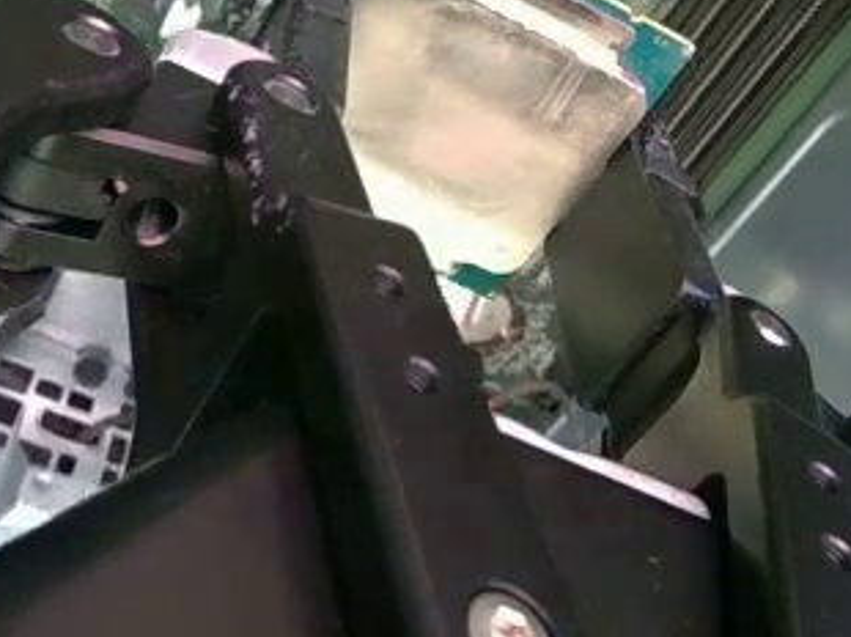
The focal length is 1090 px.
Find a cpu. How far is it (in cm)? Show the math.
Pixel: (495, 100)
Endpoints: (350, 29), (598, 176)
Size in the image = √((598 − 350)² + (176 − 29)²) = 288 px
Actual size ≈ 4.0 cm
Distance from the camera = focal length × actual size ÷ size in the image = 1090 × 4.0 ÷ 288 = 15.1 cm
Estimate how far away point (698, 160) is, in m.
0.277
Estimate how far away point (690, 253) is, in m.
0.130
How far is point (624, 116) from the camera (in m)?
0.146
